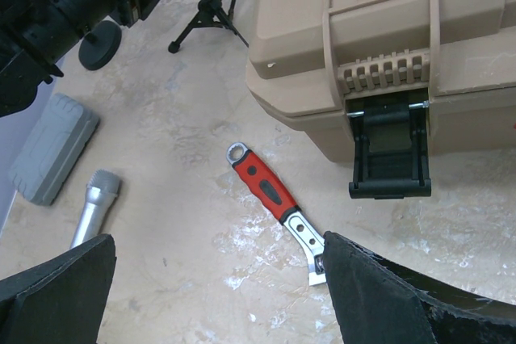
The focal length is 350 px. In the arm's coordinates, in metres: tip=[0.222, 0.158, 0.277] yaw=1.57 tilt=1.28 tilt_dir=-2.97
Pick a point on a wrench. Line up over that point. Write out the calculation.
Wrench: pixel (257, 175)
Spot straight below the gripper: (346, 315)
Error right in the picture ≈ -0.079 m
Error up in the picture ≈ 0.168 m
Picture right, in the arm's axes = (cos(yaw), sin(yaw)) = (cos(1.57), sin(1.57)) = (0.001, 1.000)
Picture up, in the arm's axes = (-sin(yaw), cos(yaw)) = (-1.000, 0.001)
Move = error right × picture right + error up × picture up = -0.079 × (0.001, 1.000) + 0.168 × (-1.000, 0.001) = (-0.168, -0.079) m
New position = tip + move = (0.222, 0.158) + (-0.168, -0.079) = (0.054, 0.079) m
Distance to move = √((-0.168)² + (-0.079)²) = 0.186 m
Lined up before the move (within 0.02 m)? 0.186 ≥ 0.02, so no
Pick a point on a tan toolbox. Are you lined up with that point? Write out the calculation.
Tan toolbox: pixel (354, 58)
Spot straight below the gripper: (346, 315)
Error right in the picture ≈ 0.066 m
Error up in the picture ≈ 0.130 m
Picture right, in the arm's axes = (cos(yaw), sin(yaw)) = (cos(1.57), sin(1.57)) = (0.001, 1.000)
Picture up, in the arm's axes = (-sin(yaw), cos(yaw)) = (-1.000, 0.001)
Move = error right × picture right + error up × picture up = 0.066 × (0.001, 1.000) + 0.130 × (-1.000, 0.001) = (-0.130, 0.066) m
New position = tip + move = (0.222, 0.158) + (-0.130, 0.066) = (0.092, 0.224) m
Distance to move = √((-0.130)² + 0.066²) = 0.146 m
Lined up (within 0.02 m)? 0.146 ≥ 0.02, so no
